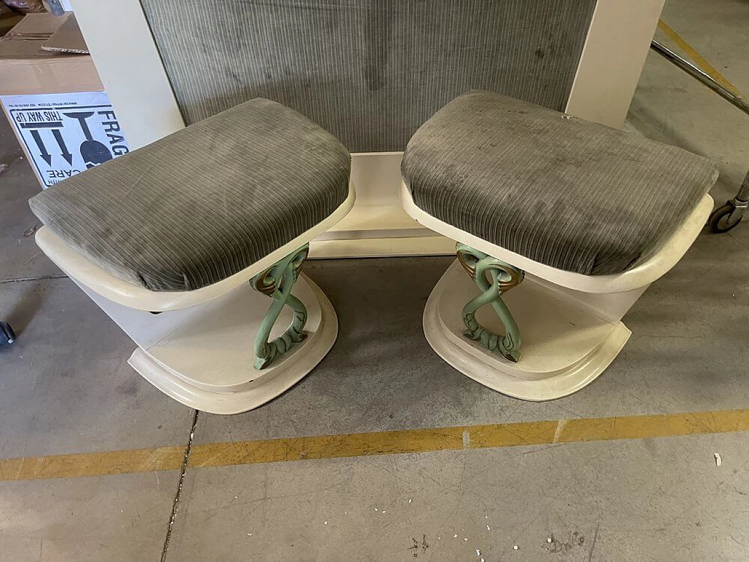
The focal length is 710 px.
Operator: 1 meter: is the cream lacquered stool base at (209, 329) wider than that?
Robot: No
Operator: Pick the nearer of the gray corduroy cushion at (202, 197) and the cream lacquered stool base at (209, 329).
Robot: The gray corduroy cushion
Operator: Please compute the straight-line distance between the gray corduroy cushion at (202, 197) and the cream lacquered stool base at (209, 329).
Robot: 40.7 centimeters
